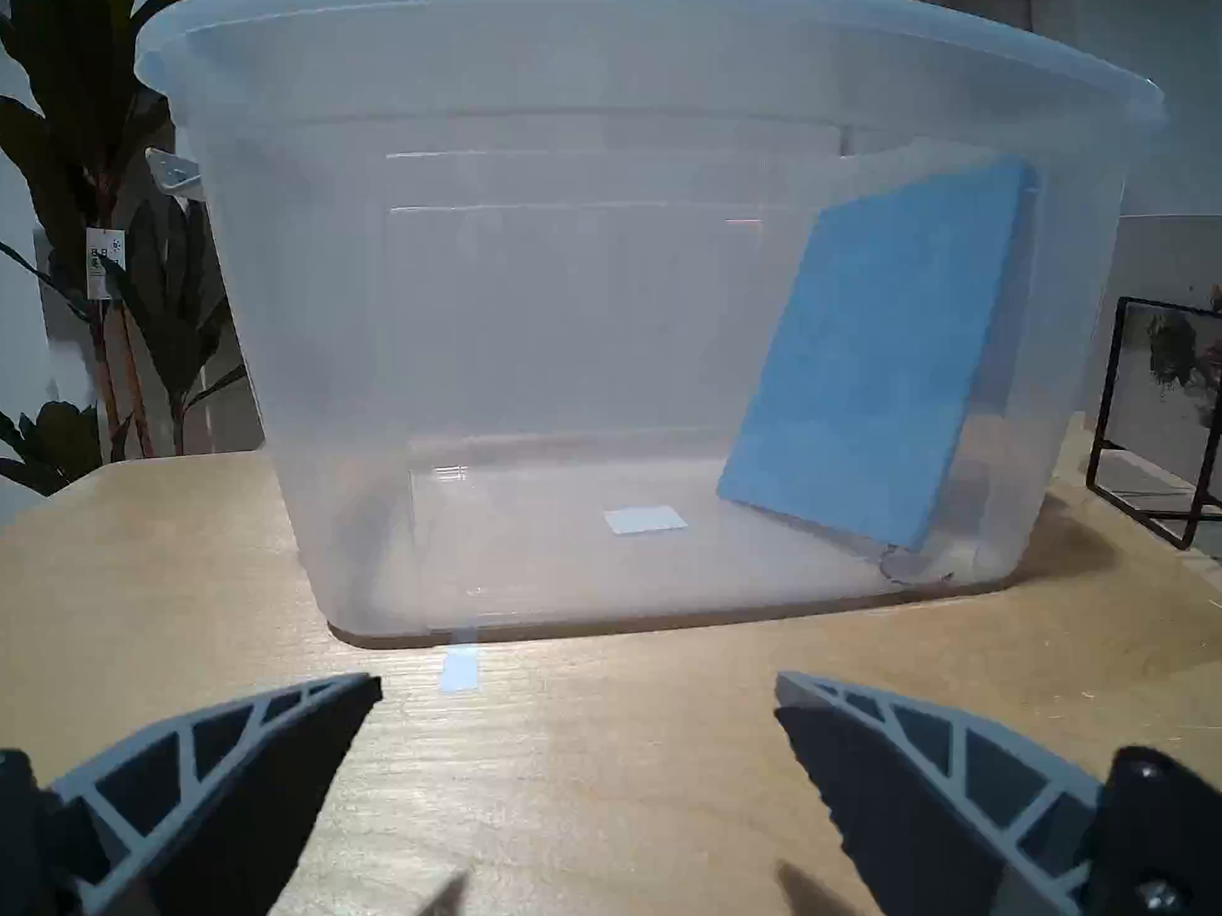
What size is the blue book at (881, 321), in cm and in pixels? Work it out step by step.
True size ≈ 13.6 cm
Endpoints: (818, 524), (927, 179)
Size in pixels = √((927 − 818)² + (524 − 179)²) = 362 px
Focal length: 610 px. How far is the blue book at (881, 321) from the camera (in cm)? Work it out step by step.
Depth = focal length × true size / size in pixels = 610 × 13.6 / 362 = 22.9 cm
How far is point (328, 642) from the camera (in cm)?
25.5
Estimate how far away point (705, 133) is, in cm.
18.0
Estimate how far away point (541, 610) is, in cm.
25.7
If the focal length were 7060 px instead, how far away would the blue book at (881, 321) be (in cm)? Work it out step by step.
Depth = focal length × true size / size in pixels = 7060 × 13.6 / 362 = 265.2 cm
